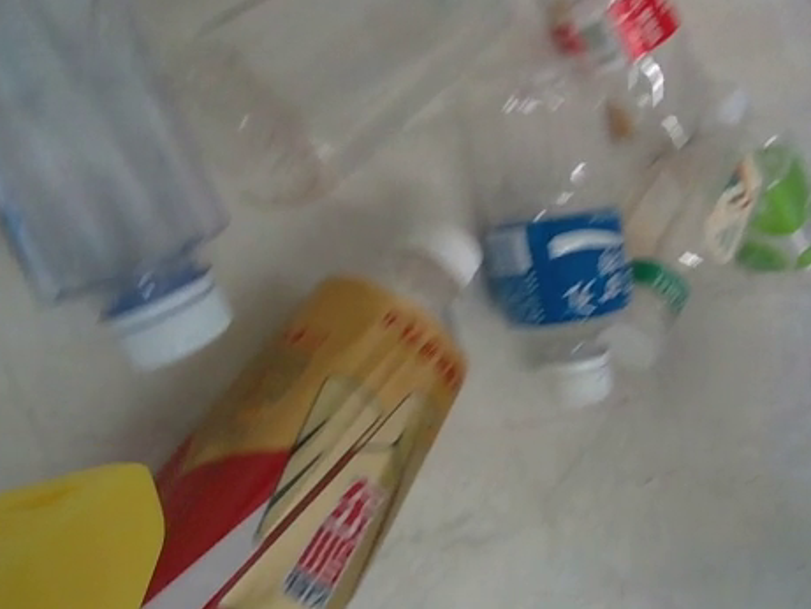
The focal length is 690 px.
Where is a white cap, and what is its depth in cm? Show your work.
Pixel: (162, 331)
Endpoints: (160, 299), (188, 354)
Apparent size = √((188 - 160)² + (354 - 299)²) = 62 px
Actual size ≈ 1.8 cm
Distance from the camera = focal length · actual size / apparent size = 690 · 1.8 / 62 = 20.0 cm
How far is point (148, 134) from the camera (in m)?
0.196
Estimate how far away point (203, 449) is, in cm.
20.6
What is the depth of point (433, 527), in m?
0.306
